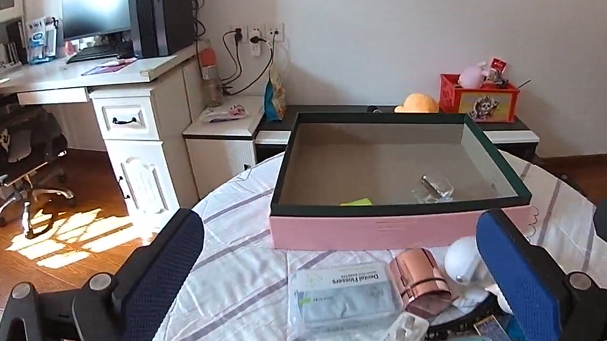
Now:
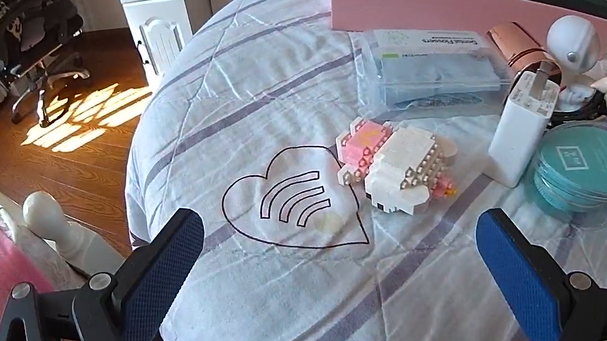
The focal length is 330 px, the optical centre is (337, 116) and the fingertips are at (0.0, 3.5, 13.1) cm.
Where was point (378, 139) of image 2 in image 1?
out of view
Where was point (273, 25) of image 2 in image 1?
[227, 244]
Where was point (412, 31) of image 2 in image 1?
[332, 261]
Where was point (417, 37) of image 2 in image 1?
[329, 278]
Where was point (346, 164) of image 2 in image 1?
out of view
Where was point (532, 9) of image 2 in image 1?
[444, 221]
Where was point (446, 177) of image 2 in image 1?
out of view
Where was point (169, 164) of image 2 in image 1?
out of view
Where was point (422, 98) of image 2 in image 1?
[331, 326]
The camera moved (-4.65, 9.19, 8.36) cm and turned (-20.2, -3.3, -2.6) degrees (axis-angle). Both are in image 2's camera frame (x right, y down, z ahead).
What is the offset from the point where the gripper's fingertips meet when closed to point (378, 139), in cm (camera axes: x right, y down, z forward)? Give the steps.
In image 1: out of view, so can't triangulate
Estimated depth ≈ 15.6 cm
Right of the camera = (x - centre x) · depth / focal length = (378 - 337) · 15.6 / 330 = 1.9 cm
Down from the camera = (y - centre y) · depth / focal length = (139 - 116) · 15.6 / 330 = 1.1 cm
From the fingertips = (right, down, depth) - fingertips = (1.9, 1.1, 15.6) - (0.0, 3.5, 13.1) = (1.9, -2.4, 2.5) cm
Between the fingers? no
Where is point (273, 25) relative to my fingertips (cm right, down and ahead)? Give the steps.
In image 1: (227, 244)
Lens distortion: too large to triangulate
Estimated depth ≈ 27.8 cm
Right of the camera ≈ -5.6 cm
Down from the camera ≈ -7.9 cm
From the fingertips = (right, down, depth) - fingertips = (-5.6, -7.9, 27.8) - (0.0, 3.5, 13.1) = (-5.6, -11.4, 14.7) cm
Between the fingers? no
